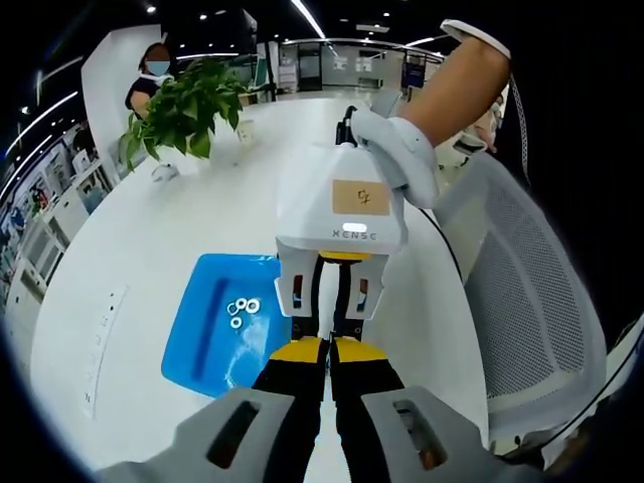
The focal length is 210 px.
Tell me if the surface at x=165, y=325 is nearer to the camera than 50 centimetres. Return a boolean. True
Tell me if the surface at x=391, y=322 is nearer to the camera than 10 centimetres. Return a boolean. False
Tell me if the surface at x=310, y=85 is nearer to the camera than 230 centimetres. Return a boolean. False
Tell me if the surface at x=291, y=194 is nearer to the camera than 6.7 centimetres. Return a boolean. False
